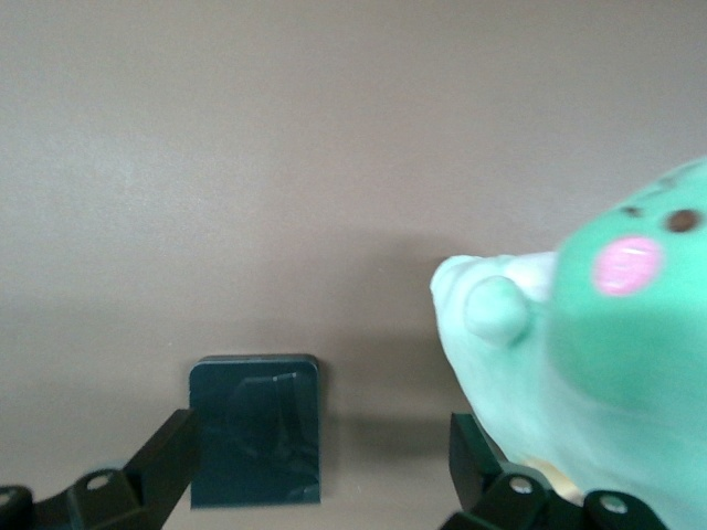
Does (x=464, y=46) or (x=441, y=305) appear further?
(x=464, y=46)

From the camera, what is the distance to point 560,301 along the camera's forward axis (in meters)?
0.136

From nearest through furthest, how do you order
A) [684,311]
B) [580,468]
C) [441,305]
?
[684,311], [580,468], [441,305]

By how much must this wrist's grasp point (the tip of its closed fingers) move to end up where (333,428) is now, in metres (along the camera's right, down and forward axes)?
(-0.003, 0.037, 0.090)

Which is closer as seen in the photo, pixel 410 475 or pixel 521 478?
pixel 521 478

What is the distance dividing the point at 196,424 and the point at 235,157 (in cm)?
15.6

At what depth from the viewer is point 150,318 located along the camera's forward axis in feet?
0.805

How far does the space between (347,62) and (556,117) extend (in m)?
0.133

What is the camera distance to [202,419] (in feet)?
0.778

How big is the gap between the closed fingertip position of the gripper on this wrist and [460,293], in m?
0.081

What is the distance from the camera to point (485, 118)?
26.0 centimetres

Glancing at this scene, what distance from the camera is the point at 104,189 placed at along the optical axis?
243mm

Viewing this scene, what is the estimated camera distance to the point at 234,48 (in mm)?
249

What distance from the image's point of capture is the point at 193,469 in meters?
0.148

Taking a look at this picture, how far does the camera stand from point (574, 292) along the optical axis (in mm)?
129

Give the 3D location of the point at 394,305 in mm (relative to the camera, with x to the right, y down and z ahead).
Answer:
(23, 23, 256)

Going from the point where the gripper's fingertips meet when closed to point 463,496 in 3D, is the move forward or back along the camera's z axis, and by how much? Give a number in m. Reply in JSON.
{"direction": "back", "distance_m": 0.036}

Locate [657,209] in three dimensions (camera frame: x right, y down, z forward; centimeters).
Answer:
(8.4, -1.6, 11.8)

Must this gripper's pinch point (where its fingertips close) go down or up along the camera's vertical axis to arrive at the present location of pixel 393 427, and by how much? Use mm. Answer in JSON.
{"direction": "down", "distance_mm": 37}

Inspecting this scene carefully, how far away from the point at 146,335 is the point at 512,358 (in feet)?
0.650

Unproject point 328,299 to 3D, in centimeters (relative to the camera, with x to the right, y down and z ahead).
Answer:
(-1.6, 2.0, 25.3)

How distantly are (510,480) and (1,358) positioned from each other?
27.3cm

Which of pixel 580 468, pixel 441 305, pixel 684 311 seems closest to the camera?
pixel 684 311

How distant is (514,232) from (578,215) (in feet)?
0.141

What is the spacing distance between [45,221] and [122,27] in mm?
120

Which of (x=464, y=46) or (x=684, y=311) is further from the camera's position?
(x=464, y=46)

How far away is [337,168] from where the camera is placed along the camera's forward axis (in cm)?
25.4
